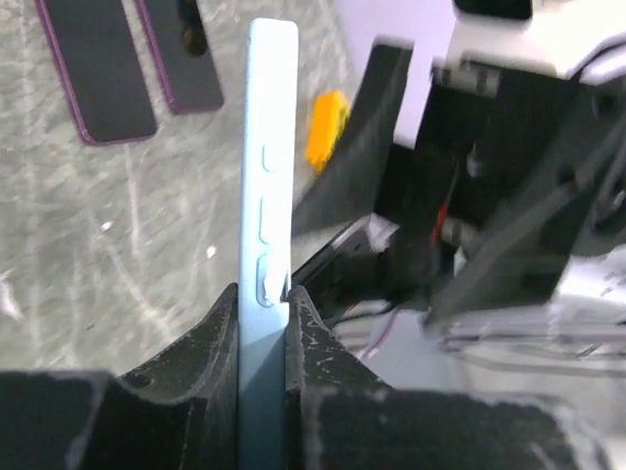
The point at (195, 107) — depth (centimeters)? 43.1 centimeters
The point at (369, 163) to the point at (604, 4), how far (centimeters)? 54.0 centimeters
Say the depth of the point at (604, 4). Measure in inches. 23.8 inches
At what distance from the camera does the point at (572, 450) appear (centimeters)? 3.2 centimeters
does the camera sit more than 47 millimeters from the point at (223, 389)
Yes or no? yes
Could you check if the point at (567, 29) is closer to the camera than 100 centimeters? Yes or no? yes
